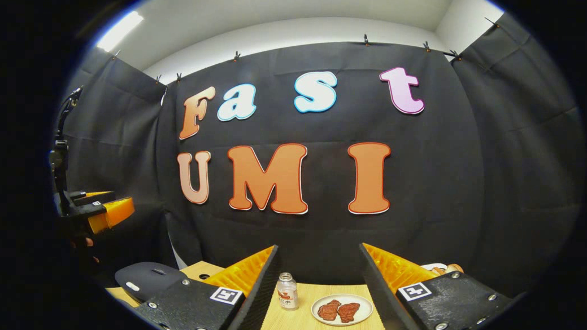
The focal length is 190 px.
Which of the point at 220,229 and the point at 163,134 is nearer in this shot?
the point at 220,229

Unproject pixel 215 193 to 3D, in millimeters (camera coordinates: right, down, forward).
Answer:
(-382, 153, 820)

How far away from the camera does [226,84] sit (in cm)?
88.2

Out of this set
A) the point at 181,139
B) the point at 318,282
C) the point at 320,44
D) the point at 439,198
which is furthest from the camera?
the point at 181,139

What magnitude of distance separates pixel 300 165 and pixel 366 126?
0.32 m

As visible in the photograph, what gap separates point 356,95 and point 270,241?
0.81m

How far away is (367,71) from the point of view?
2.282ft

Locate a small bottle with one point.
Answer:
(287, 291)

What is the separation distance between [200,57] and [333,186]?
1.44 m

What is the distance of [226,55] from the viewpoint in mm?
1001

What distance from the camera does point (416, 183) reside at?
597 millimetres

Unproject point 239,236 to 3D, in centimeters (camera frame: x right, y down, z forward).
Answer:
(-26.0, 37.3, 76.9)

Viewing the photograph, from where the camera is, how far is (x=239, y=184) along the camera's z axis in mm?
772

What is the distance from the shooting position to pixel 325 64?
29.34 inches

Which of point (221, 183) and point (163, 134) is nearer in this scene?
point (221, 183)

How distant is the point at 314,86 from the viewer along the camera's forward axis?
28.98 inches

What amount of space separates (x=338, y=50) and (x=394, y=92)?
15.09 inches

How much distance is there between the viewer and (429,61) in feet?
2.04
